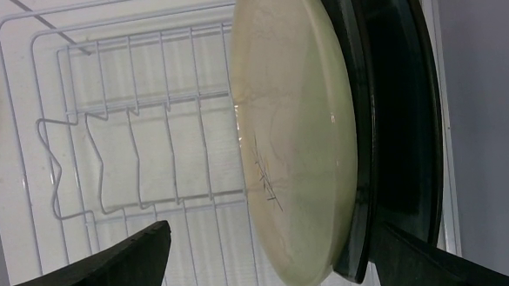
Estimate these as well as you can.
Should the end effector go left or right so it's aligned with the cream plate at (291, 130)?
right

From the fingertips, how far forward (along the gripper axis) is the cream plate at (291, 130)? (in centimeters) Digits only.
7.1

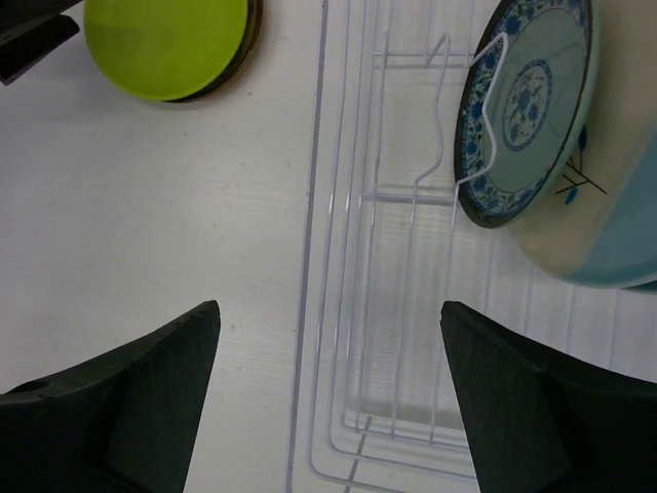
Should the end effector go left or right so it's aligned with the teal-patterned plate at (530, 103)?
right

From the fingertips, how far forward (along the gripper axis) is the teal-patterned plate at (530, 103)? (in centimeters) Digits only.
14.1

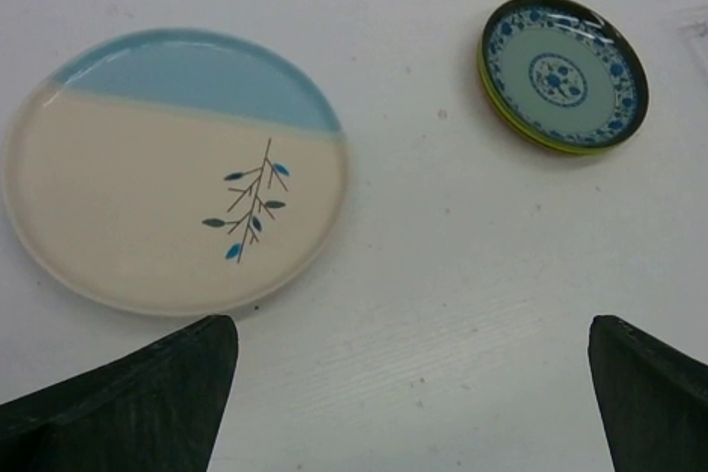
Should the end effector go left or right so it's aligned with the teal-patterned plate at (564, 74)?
right

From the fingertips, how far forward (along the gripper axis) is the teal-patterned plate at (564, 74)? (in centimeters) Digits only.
34.8

